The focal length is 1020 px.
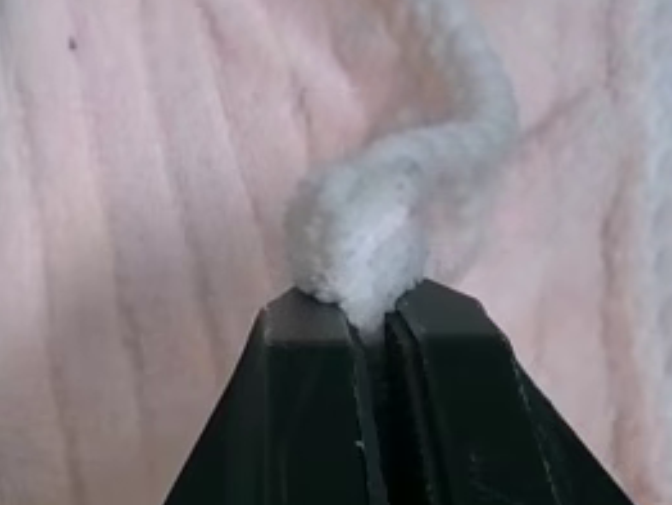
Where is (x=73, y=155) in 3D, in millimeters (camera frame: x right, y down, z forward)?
(-46, -17, 173)

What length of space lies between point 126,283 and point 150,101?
3.5 centimetres

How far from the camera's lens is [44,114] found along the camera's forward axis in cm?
17.5

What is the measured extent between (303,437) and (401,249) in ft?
0.09

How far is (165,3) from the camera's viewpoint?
189 millimetres

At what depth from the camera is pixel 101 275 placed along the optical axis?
164 millimetres

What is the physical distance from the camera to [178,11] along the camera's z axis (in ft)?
0.62

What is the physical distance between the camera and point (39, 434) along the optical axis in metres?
0.15

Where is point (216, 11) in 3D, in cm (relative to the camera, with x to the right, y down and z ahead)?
(-2.3, -4.5, 18.8)

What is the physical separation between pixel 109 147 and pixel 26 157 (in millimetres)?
14

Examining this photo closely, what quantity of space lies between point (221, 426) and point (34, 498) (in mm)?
88

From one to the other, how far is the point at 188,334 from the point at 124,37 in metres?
0.06

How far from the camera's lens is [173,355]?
6.26 inches

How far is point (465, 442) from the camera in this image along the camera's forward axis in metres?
0.07

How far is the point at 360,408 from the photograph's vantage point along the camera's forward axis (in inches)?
2.82

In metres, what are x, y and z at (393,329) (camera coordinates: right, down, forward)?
(0.005, 0.006, 0.083)

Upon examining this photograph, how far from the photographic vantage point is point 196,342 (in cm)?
16.0
